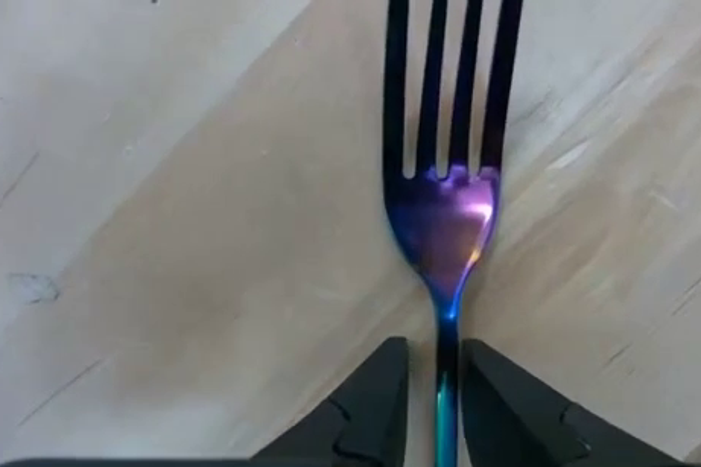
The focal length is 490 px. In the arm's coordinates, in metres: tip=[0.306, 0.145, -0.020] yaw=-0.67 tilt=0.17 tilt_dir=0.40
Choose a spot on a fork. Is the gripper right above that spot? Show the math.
Fork: pixel (444, 228)
Going straight down, the gripper lands at: (441, 363)
Error right in the image ≈ 0.000 m
Error up in the image ≈ 0.031 m
Image right, in the arm's axes = (cos(yaw), sin(yaw)) = (cos(-0.67), sin(-0.67)) = (0.784, -0.621)
Image up, in the arm's axes = (-sin(yaw), cos(yaw)) = (0.621, 0.784)
Move = error right * image right + error up * image up = 0.000 * (0.784, -0.621) + 0.031 * (0.621, 0.784) = (0.019, 0.024) m
Goal = tip + move = (0.306, 0.145) + (0.019, 0.024) = (0.325, 0.169) m
Length of the move = sqrt(0.019^2 + 0.024^2) = 0.031 m
Lined up (within 0.02 m)? 0.031 >= 0.02, so no
